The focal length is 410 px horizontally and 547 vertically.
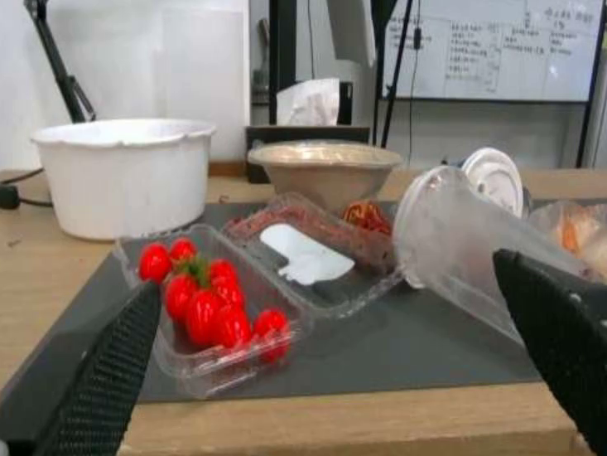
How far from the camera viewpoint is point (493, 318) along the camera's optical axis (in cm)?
29.1

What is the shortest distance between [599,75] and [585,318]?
11.814 feet

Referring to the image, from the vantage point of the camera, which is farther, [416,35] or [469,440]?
[416,35]

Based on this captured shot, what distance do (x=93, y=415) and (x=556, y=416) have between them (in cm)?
25.0

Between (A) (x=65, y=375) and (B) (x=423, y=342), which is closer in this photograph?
(A) (x=65, y=375)

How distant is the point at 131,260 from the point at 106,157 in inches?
4.38

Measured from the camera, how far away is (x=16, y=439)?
0.211ft

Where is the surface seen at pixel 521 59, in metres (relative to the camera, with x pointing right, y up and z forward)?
(1.451, 0.838, 2.716)

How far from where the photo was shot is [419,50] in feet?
8.506

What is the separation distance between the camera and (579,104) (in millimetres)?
2881

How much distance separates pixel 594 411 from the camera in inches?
3.24

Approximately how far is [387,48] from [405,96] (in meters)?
0.260

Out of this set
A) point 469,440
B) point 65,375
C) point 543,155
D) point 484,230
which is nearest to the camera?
point 65,375

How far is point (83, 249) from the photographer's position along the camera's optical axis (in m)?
0.440

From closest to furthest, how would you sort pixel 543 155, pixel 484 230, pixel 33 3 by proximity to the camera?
pixel 484 230 < pixel 33 3 < pixel 543 155

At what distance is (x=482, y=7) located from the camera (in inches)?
102.51

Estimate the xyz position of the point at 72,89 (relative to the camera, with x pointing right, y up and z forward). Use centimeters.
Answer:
(-37.4, 16.9, 64.4)

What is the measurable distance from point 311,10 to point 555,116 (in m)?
2.015

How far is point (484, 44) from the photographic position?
2.654 meters

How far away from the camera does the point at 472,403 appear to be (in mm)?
241

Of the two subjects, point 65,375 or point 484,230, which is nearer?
point 65,375

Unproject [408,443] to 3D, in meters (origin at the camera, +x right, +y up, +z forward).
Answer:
(0.057, -0.088, 0.216)

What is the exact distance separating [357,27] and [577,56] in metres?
2.246
